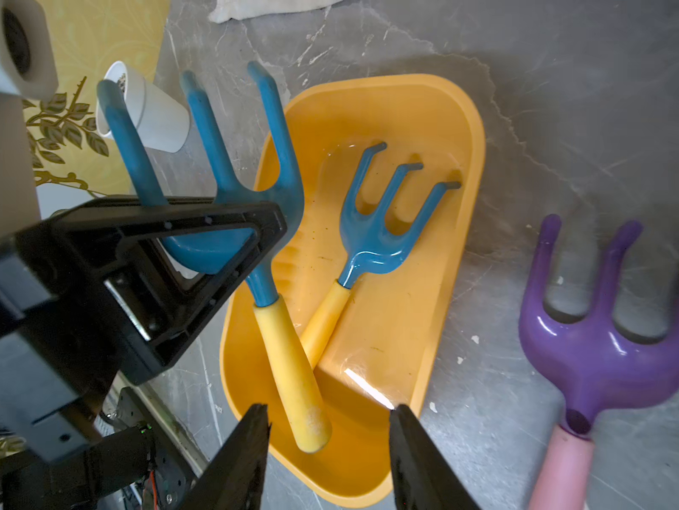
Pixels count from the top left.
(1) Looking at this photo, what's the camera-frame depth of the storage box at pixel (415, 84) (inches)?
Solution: It's roughly 7 in from the lens.
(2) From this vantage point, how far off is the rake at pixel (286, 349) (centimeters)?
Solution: 15 cm.
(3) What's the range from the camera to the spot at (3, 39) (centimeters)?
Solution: It's about 9 cm away.
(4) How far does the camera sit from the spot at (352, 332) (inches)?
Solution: It's 10 in away.
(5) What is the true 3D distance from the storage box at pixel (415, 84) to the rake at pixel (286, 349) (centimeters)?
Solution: About 16 cm.
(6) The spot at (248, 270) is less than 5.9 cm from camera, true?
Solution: nope
